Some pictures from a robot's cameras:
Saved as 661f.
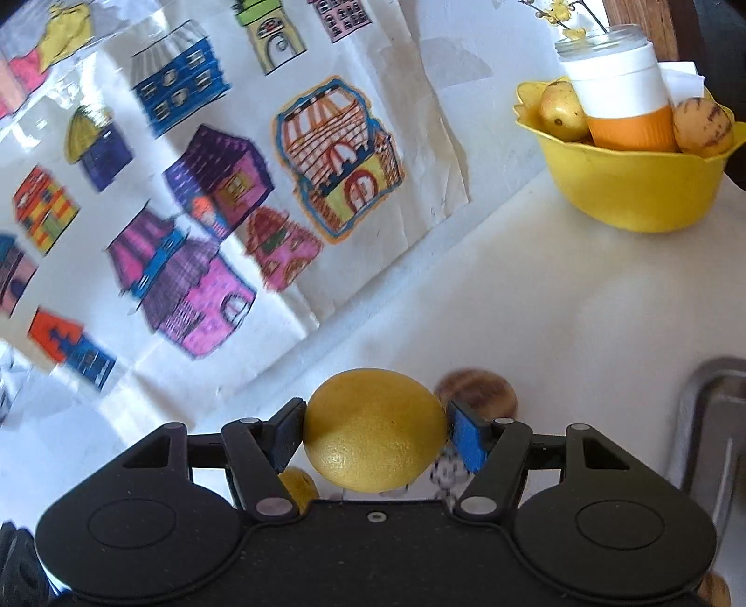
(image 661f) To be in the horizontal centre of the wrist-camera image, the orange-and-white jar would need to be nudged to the left.
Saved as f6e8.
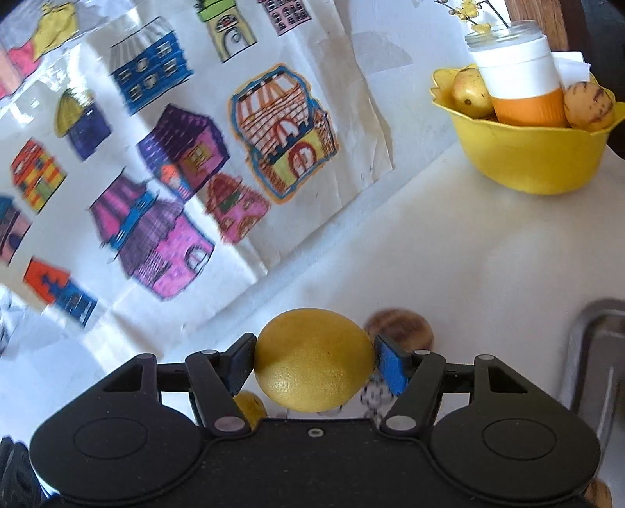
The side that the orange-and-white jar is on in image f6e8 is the right.
